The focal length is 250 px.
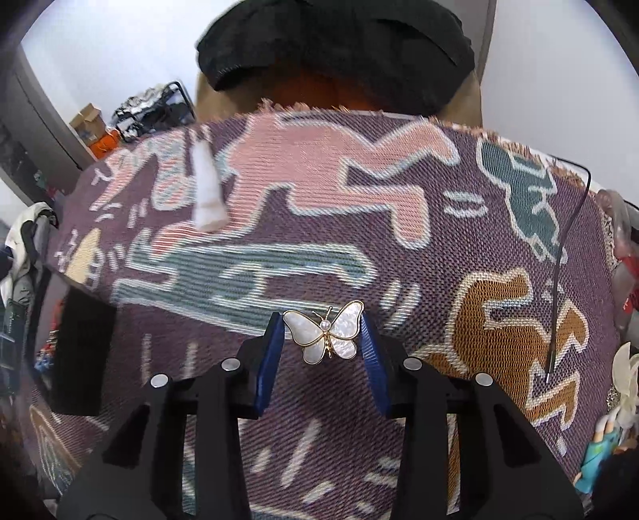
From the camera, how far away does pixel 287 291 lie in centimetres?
15.8

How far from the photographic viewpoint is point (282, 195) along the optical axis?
0.637 feet

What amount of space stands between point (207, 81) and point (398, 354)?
17.59 inches

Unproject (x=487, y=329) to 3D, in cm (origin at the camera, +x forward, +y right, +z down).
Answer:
(12.9, 11.0, 4.8)

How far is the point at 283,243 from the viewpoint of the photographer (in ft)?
0.57

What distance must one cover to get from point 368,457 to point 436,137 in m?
0.25

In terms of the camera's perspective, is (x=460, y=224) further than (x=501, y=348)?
Yes

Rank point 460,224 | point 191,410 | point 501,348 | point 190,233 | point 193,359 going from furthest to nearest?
point 190,233 → point 460,224 → point 193,359 → point 501,348 → point 191,410

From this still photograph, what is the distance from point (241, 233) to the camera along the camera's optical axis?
0.18 meters

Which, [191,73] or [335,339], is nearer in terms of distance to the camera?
[335,339]

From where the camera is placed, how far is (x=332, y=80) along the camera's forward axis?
1.131 ft

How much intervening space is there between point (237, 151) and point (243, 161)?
0.057ft

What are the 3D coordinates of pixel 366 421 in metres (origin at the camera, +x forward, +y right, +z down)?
(0.117, 0.027, 0.096)

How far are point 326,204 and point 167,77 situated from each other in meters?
1.84

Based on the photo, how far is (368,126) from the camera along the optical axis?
20.0cm

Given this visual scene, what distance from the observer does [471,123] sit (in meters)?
0.31

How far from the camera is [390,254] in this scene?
0.532 ft
